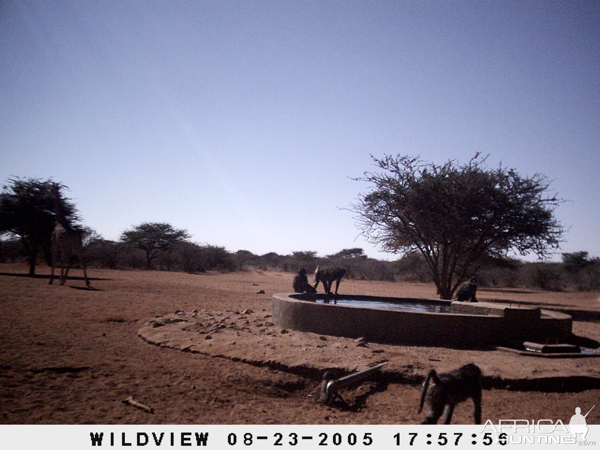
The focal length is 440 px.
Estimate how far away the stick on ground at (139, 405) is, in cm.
450.8
